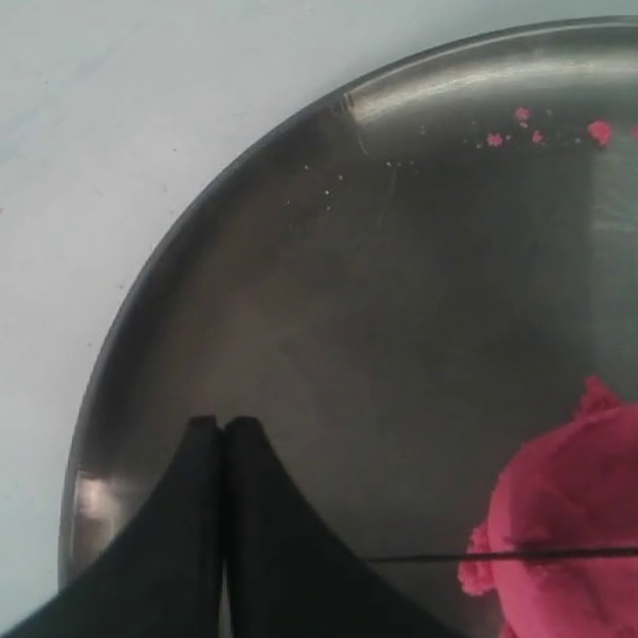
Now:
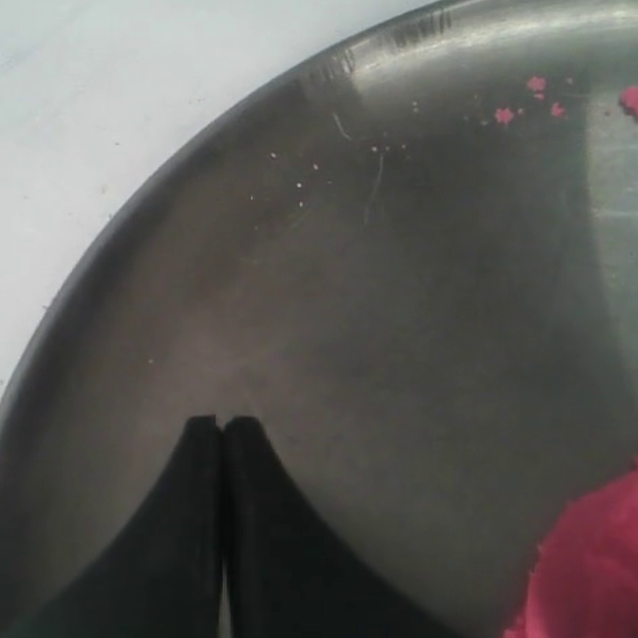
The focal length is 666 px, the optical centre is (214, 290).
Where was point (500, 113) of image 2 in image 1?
[491, 138]
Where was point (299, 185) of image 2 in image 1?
[327, 192]
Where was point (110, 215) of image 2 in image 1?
[170, 211]
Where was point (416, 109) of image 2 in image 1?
[424, 132]
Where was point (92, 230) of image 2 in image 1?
[156, 223]
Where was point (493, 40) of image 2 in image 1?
[489, 76]
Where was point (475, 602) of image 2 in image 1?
[450, 513]
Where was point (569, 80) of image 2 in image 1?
[548, 112]
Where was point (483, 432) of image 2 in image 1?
[464, 393]
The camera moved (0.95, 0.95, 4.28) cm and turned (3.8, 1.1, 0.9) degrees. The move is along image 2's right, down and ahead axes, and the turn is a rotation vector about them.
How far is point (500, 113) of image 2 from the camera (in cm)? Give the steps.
In image 1: (491, 138)
Lens distortion: small
Without the rotation = (491, 138) rotated by (-3.8, -1.1, -0.9) degrees = (471, 181)
Disparity in y = 181 - 113 = 68 px
Pixels from centre = 181 - 290 = -109 px
Depth = (focal length * move down - pixels from centre * move ahead) / disparity = (666 * 0.95 - (-109) * 4.28) / 68 = (632.7 - (-466.52)) / 68 = 1099.22 / 68 = 16.2 cm
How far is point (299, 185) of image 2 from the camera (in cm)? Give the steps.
In image 1: (327, 192)
Lens distortion: small
Without the rotation = (327, 192) rotated by (-3.8, -1.1, -0.9) degrees = (312, 235)
Disparity in y = 235 - 185 = 50 px
Pixels from centre = 235 - 290 = -55 px
Depth = (focal length * move down - pixels from centre * move ahead) / disparity = (666 * 0.95 - (-55) * 4.28) / 50 = (632.7 - (-235.4)) / 50 = 868.1 / 50 = 17.4 cm
